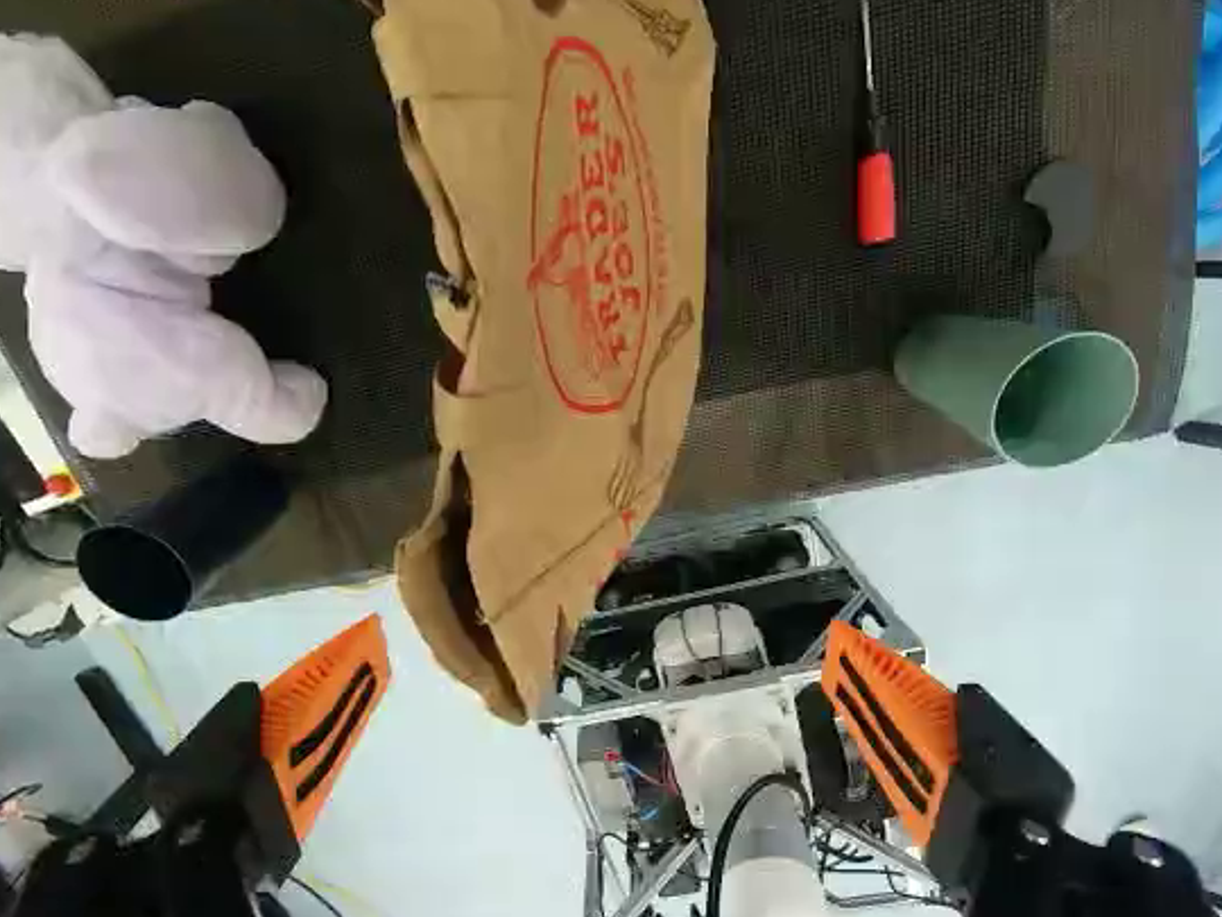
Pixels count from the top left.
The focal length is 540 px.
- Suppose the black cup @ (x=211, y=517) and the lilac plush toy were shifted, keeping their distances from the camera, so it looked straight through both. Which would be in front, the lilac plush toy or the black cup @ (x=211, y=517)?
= the lilac plush toy
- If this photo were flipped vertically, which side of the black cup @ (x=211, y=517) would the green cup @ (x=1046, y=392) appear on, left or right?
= right
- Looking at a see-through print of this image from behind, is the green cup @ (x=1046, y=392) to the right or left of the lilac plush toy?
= left
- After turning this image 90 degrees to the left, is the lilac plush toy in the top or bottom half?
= bottom
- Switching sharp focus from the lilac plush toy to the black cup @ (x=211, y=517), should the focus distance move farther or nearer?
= farther
